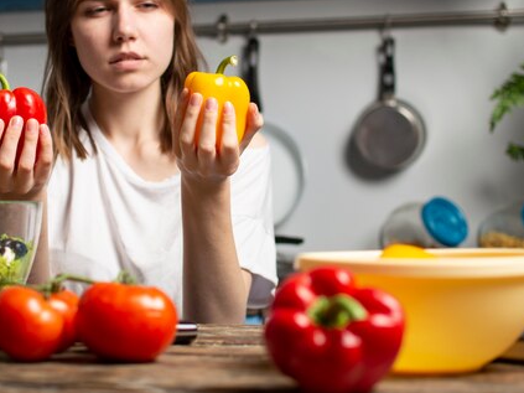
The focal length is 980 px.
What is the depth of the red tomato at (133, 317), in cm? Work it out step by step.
Edge pixels: (76, 322), (178, 322)
True size ≈ 8.6 cm
Size in the image = 178 − 76 = 102 px
Distance = focal length × true size ÷ size in the image = 980 × 8.6 ÷ 102 = 82.6 cm
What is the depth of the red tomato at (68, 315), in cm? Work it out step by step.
Edge pixels: (61, 288), (71, 345)
True size ≈ 5.1 cm
Size in the image = √((71 − 61)² + (345 − 288)²) = 58 px
Distance = focal length × true size ÷ size in the image = 980 × 5.1 ÷ 58 = 86.2 cm
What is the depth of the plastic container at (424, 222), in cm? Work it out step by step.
Edge pixels: (381, 228), (468, 228)
True size ≈ 20.3 cm
Size in the image = 468 − 381 = 87 px
Distance = focal length × true size ÷ size in the image = 980 × 20.3 ÷ 87 = 228.7 cm
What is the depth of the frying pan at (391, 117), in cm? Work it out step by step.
Edge pixels: (394, 38), (356, 155)
True size ≈ 30.8 cm
Size in the image = √((394 − 356)² + (155 − 38)²) = 123 px
Distance = focal length × true size ÷ size in the image = 980 × 30.8 ÷ 123 = 245.4 cm
